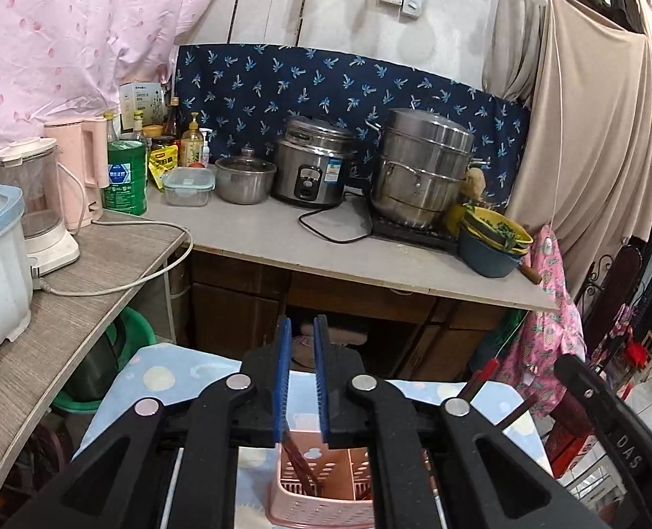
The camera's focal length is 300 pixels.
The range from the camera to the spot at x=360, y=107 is 98.9 cm.
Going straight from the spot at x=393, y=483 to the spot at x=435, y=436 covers 2.5 cm.
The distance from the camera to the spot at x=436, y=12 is 85.8 cm.
